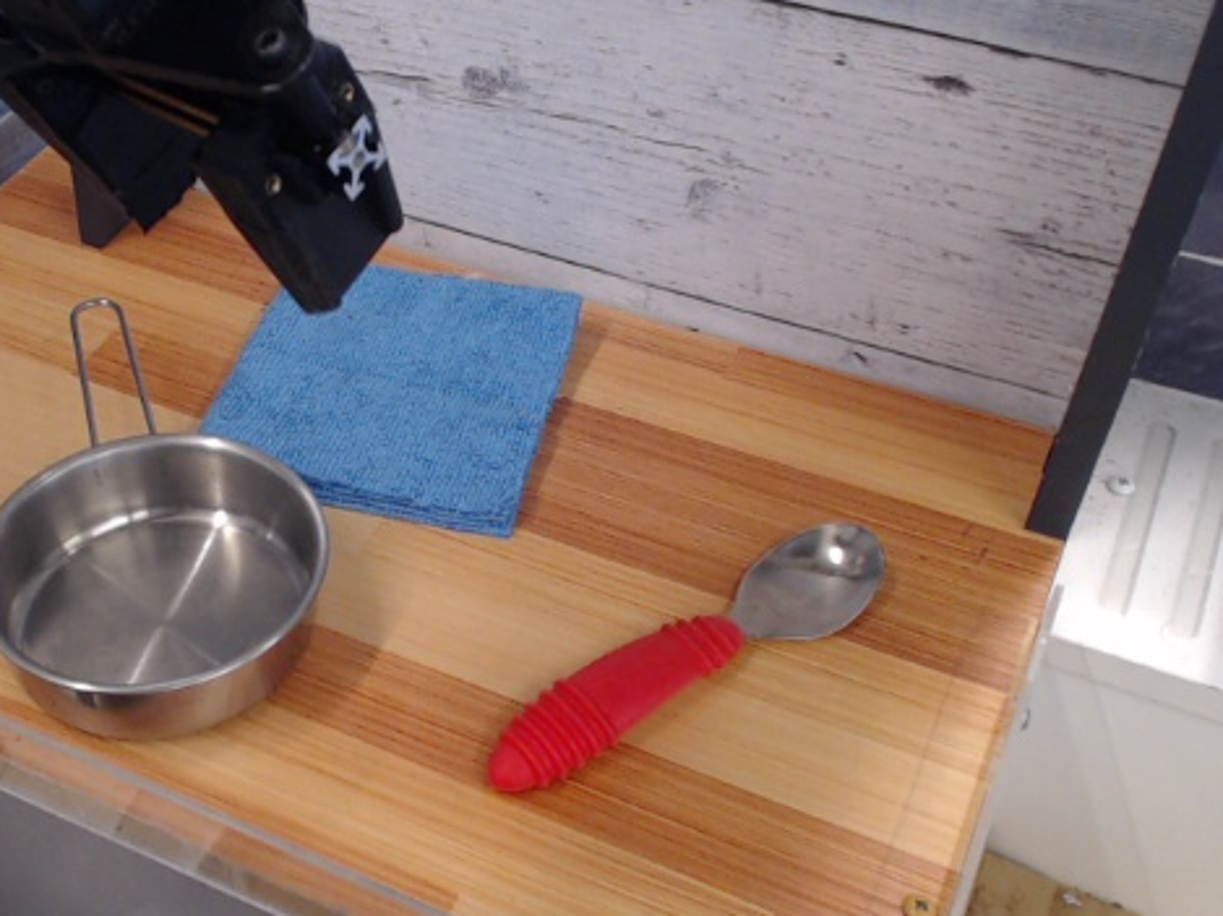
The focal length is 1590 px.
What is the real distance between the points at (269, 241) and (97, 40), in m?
0.044
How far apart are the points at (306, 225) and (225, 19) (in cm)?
4.6
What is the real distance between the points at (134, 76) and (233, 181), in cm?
3.6
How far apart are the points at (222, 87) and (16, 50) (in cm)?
6.1
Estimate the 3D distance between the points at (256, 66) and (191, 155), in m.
0.028
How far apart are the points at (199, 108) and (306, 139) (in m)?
0.027
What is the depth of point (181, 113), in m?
0.277
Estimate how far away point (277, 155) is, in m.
0.258
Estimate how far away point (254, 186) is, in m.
0.258
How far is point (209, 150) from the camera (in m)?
0.256
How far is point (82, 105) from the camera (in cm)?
30.5
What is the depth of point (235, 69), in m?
0.238
